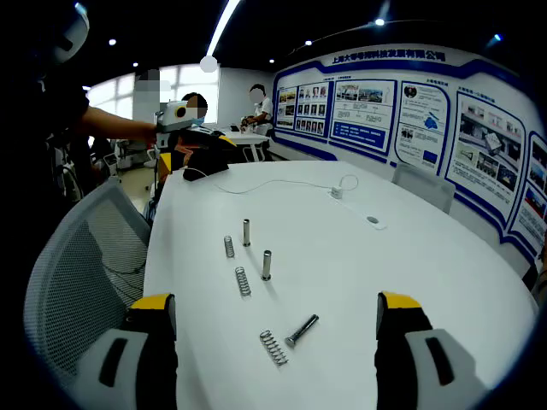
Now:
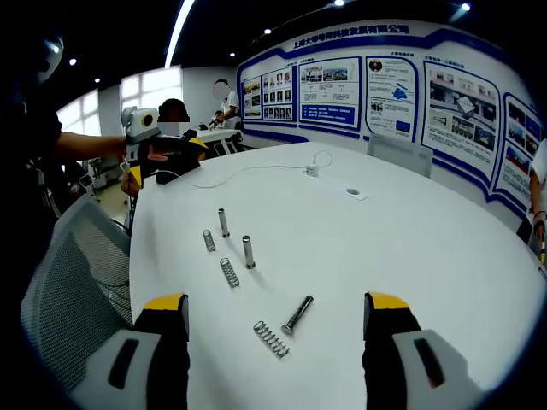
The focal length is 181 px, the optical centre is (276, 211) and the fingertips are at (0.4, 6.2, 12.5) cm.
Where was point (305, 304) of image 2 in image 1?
[310, 321]
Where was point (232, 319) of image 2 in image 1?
[239, 325]
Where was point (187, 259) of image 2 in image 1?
[204, 261]
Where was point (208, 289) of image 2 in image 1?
[220, 293]
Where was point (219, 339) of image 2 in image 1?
[224, 341]
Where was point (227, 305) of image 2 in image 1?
[237, 311]
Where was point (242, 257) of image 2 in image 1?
[259, 268]
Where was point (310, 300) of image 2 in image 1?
[316, 318]
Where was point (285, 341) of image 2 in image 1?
[286, 352]
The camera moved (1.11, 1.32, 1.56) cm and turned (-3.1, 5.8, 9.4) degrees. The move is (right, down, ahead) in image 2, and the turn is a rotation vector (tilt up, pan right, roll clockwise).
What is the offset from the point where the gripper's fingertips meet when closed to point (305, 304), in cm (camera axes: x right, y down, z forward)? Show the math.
Same point in image 1: (310, 321)
Lens distortion: too large to triangulate
Depth by eye ≈ 20.5 cm
Right of the camera ≈ 3.7 cm
Down from the camera ≈ 11.8 cm
From the fingertips = (right, down, depth) - fingertips = (3.7, 11.8, 20.5) - (0.4, 6.2, 12.5) = (3.3, 5.6, 8.0) cm
Is that point where the fingertips would close? no
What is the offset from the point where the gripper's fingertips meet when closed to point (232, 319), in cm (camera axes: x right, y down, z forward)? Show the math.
Same point in image 1: (239, 325)
Lens distortion: too large to triangulate
Depth by eye ≈ 19.5 cm
Right of the camera ≈ -5.6 cm
Down from the camera ≈ 13.7 cm
From the fingertips = (right, down, depth) - fingertips = (-5.6, 13.7, 19.5) - (0.4, 6.2, 12.5) = (-6.0, 7.5, 7.0) cm
Is that point where the fingertips would close? no
